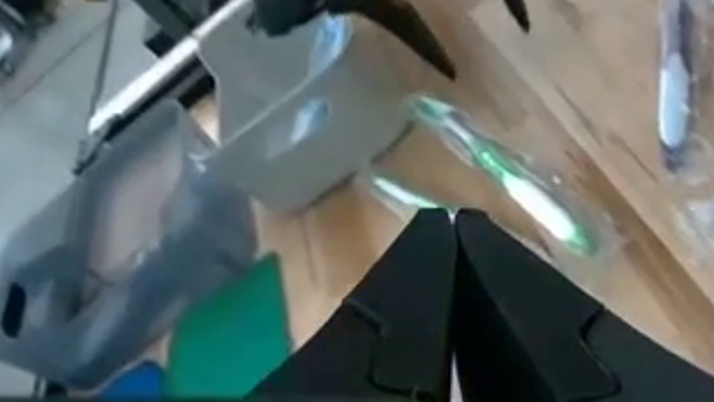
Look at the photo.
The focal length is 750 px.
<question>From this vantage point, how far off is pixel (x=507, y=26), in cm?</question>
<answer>Approximately 52.1 centimeters.</answer>
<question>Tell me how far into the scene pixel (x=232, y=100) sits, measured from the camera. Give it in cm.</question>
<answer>61.2 centimeters from the camera.</answer>
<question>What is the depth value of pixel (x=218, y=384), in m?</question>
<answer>0.476 meters from the camera.</answer>
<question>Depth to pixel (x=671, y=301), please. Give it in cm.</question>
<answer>Pixel (x=671, y=301) sits about 31.8 centimeters away.</answer>
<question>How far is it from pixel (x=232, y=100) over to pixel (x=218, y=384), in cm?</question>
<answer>My estimate is 23.8 centimeters.</answer>
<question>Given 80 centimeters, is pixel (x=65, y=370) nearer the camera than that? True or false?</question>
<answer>True.</answer>
